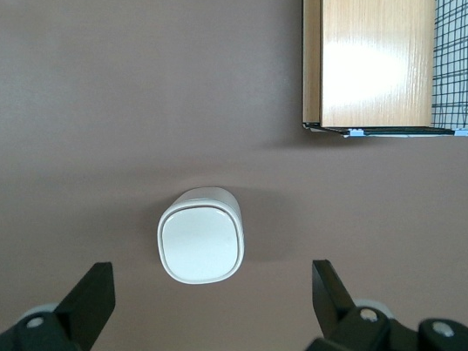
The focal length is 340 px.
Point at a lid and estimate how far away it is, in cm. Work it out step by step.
Position in the image: (200, 238)
Opposite edges: (159, 245), (241, 245)
Size in the image = 241 - 159 = 82 px
True size ≈ 12.9 cm
Distance = focal length × true size / size in the image = 340 × 12.9 / 82 = 53.5 cm
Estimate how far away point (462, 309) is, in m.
0.662
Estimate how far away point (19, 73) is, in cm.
64.0
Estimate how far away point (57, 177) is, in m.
0.656
